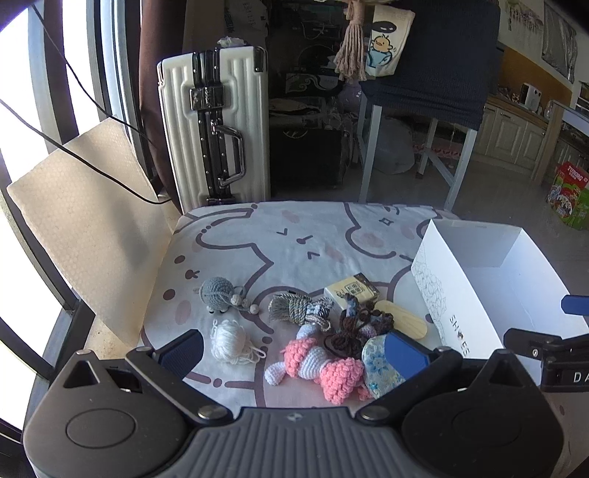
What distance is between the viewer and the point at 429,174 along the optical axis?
1200 mm

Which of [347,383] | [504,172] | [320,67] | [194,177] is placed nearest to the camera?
[347,383]

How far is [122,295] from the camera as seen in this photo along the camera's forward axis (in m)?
0.383

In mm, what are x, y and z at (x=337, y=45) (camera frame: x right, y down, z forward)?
(220, -1135, 1038)

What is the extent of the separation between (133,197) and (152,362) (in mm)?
467

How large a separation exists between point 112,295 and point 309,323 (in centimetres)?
30.6

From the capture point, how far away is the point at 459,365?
81mm

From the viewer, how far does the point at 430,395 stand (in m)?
0.069

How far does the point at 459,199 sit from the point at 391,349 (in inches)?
47.43

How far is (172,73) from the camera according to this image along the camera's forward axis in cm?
40.9

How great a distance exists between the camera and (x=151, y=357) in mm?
91

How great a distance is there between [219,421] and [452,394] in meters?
0.062

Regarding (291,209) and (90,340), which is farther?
(291,209)

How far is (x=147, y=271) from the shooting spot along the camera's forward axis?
46.6 centimetres

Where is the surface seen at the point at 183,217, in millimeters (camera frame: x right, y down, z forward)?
(-257, -119, 600)

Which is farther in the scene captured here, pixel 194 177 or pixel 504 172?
pixel 504 172

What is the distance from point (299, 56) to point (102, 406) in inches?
58.37

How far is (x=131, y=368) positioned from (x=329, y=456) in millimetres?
71

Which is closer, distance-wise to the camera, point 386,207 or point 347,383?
point 347,383

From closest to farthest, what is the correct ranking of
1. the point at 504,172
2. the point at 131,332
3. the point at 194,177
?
the point at 131,332
the point at 194,177
the point at 504,172

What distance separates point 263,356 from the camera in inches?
13.82

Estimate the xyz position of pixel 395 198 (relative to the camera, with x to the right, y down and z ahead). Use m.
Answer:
(0.398, -0.276, 1.007)

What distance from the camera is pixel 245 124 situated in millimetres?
511
